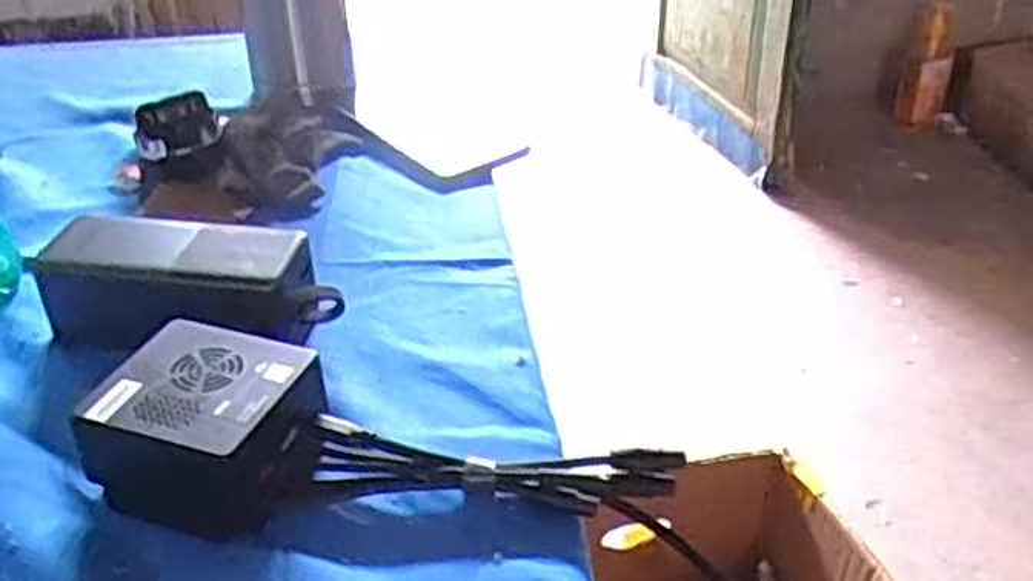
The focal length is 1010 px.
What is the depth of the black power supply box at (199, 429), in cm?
42.5
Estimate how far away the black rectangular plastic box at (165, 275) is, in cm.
51.1
